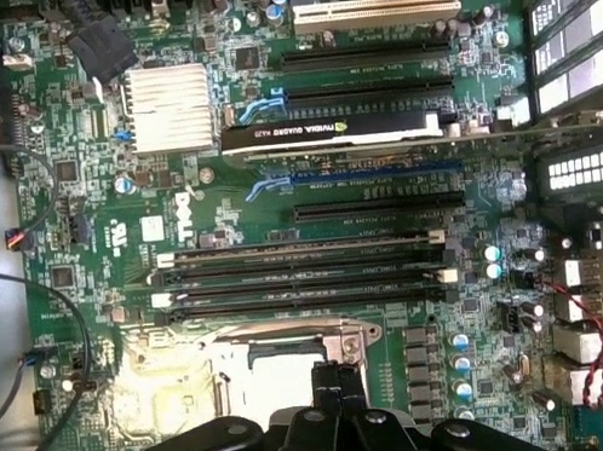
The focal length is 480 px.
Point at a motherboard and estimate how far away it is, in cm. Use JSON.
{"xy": [294, 190], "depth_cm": 26.0}
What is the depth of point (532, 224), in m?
0.257
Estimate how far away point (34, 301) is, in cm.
26.6
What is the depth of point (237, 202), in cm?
26.1
